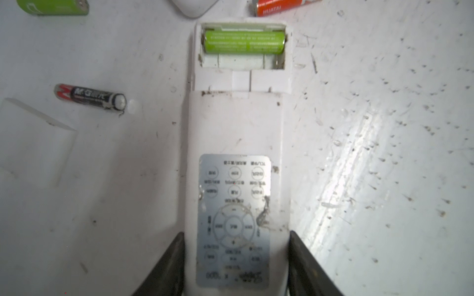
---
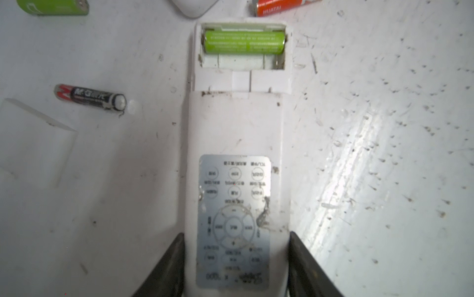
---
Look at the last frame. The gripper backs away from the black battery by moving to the right.
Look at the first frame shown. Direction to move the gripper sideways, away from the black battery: right.
